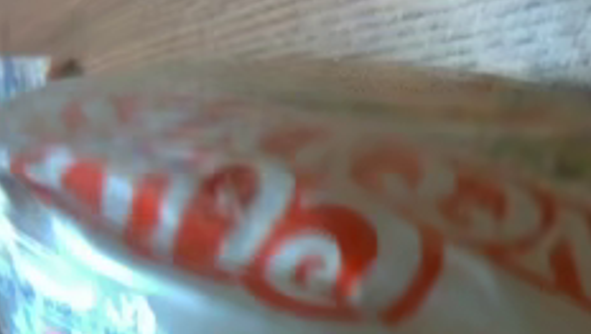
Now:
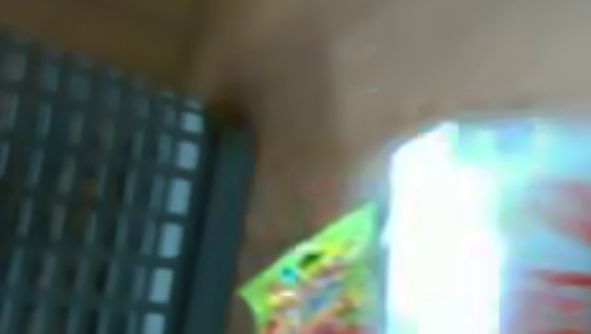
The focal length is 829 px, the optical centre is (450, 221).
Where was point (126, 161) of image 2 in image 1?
out of view
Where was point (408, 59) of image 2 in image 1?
out of view
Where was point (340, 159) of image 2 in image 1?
out of view
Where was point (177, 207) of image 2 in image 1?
out of view
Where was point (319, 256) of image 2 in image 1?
out of view
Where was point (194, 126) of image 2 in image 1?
out of view
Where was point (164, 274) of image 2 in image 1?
out of view
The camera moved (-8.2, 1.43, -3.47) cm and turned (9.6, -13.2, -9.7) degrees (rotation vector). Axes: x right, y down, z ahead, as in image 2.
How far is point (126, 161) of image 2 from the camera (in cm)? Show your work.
Match in image 1: out of view, so can't triangulate
Depth by eye ≈ 63.8 cm
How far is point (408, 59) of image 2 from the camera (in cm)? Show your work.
Match in image 1: out of view, so can't triangulate
Depth by eye ≈ 46.8 cm
